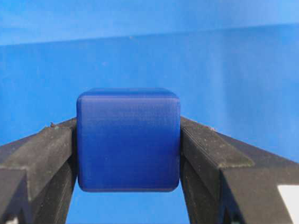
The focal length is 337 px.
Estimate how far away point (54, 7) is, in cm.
36.2
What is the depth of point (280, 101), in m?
0.37
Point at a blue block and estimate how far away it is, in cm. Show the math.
Location: (128, 139)
Edges: (76, 140), (180, 140)
Apparent span = 180 − 76 = 104 px
Real span ≈ 4.0 cm
Distance = focal length × real span ÷ apparent span = 337 × 4.0 ÷ 104 = 13.0 cm
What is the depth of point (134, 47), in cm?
36.5
